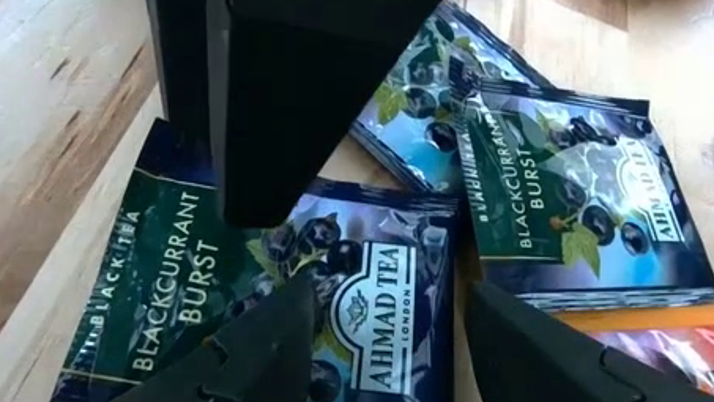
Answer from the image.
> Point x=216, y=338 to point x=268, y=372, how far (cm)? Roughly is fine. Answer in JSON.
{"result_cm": 1}
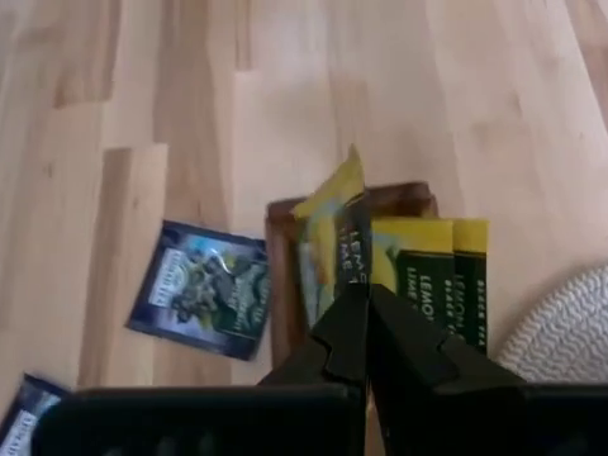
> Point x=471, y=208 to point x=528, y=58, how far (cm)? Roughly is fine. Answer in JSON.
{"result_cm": 11}
